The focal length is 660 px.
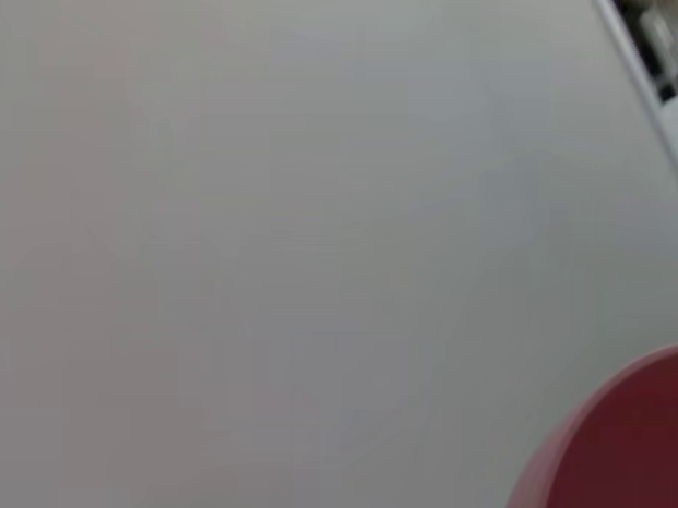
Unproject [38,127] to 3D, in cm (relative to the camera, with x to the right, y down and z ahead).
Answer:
(-20.7, -8.8, 46.1)

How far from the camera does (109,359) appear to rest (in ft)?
1.405

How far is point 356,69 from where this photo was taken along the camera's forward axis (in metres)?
0.714

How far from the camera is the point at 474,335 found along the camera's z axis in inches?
26.42

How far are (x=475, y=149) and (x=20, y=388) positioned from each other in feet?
1.894

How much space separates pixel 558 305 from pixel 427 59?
13.20 inches

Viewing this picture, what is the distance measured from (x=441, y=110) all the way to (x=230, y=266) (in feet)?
1.264

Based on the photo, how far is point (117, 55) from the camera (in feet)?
1.724

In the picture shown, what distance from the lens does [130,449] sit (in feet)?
1.361

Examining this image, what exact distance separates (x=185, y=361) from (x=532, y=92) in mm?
694

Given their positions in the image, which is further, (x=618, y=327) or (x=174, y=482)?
(x=618, y=327)

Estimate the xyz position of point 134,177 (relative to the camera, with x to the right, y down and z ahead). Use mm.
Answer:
(-151, -57, 492)

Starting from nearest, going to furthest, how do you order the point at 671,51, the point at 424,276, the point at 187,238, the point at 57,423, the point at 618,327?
the point at 57,423
the point at 187,238
the point at 424,276
the point at 618,327
the point at 671,51

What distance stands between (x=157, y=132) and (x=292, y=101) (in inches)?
6.06

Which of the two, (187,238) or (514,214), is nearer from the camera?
(187,238)

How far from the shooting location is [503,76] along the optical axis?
3.012ft

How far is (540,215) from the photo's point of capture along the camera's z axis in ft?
2.768

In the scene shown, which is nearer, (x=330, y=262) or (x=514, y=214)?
(x=330, y=262)

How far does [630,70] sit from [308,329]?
3.139 ft

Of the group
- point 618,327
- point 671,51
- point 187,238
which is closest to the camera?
point 187,238

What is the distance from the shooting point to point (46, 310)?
0.416 meters

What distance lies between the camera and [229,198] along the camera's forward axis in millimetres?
539

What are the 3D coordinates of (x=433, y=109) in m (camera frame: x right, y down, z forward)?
(0.110, -0.169, 0.778)
